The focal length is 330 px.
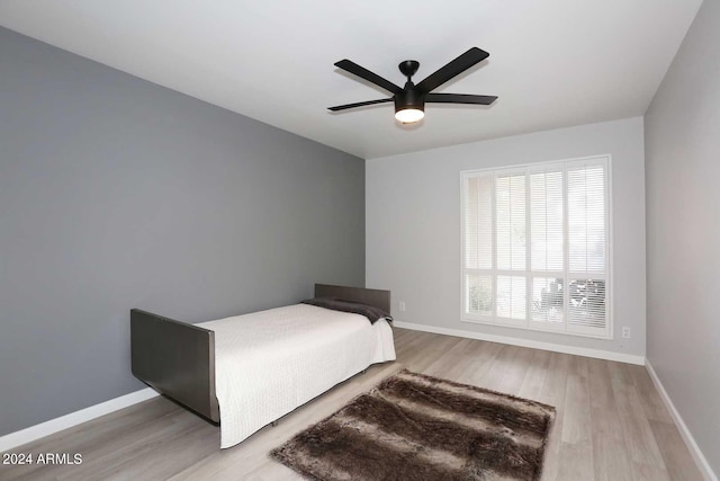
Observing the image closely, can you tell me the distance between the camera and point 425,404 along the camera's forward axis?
102 inches

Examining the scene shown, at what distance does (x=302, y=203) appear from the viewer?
165 inches

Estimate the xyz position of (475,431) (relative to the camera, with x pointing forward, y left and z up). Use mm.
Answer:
(2215, -770, -1276)

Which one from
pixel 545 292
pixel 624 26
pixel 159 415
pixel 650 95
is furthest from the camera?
pixel 545 292

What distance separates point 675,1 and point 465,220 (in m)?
2.87

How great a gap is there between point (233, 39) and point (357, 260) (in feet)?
11.4

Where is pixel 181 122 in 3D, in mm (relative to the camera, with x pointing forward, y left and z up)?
(2982, 1602, 1062)

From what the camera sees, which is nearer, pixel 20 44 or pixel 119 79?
pixel 20 44

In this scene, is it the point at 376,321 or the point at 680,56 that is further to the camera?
the point at 376,321

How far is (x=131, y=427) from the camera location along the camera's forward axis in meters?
2.30

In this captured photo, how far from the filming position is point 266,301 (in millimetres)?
3725

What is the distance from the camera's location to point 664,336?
271 cm

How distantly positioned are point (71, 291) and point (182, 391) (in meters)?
1.09

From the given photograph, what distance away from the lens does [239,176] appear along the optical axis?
3451mm

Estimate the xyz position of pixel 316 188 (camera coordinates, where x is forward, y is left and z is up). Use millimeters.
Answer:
(4391, 573, 685)

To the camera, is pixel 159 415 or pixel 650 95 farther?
pixel 650 95

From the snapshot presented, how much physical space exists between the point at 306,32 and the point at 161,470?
2735 millimetres

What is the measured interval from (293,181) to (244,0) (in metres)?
2.32

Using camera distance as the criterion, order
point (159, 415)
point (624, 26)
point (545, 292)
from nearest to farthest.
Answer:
1. point (624, 26)
2. point (159, 415)
3. point (545, 292)

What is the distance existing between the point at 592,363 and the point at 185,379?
3.86 metres

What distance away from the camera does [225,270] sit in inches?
130

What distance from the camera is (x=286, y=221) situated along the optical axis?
3973mm

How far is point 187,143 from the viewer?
302cm
